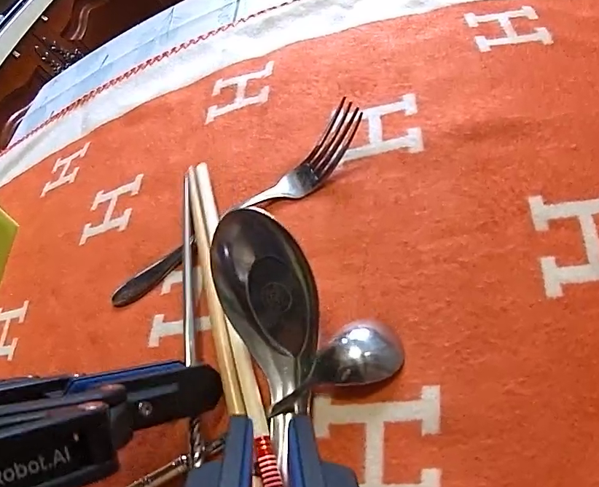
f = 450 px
The depth of the wooden chopsticks at [218, 325] is 17.6 cm.
The depth of point [66, 92] is 46.5 cm.
The depth of point [240, 28] is 33.5 cm.
The depth of point [493, 204] is 16.8 cm.
The depth of point [262, 11] is 33.6 cm.
The depth of point [319, 461] is 9.2 cm.
From the look of it, point [549, 303] is 13.9 cm from the camera.
The range from the camera to point [567, 17] is 21.0 cm.
